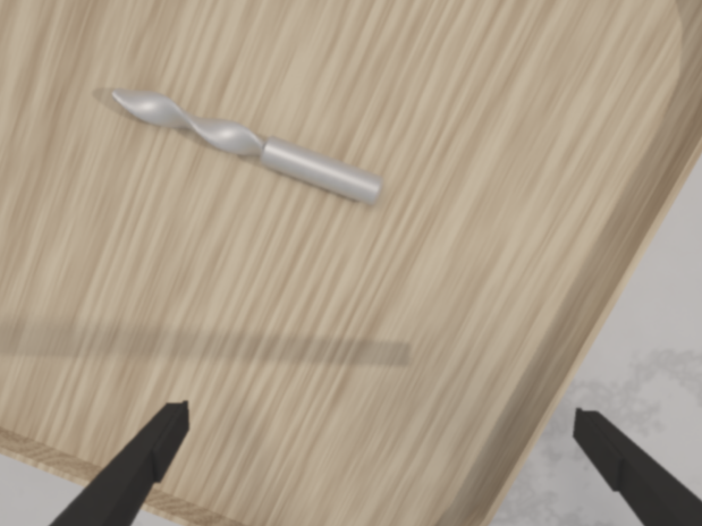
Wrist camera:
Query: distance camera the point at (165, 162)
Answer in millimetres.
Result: 177 millimetres
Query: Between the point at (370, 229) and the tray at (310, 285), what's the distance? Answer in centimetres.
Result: 2.6 centimetres
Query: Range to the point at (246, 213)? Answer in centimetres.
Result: 18.0 centimetres
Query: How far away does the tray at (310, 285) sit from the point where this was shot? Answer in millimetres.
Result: 185 millimetres
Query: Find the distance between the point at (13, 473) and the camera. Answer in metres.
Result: 0.203 metres
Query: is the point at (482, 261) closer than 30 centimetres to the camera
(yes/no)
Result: Yes
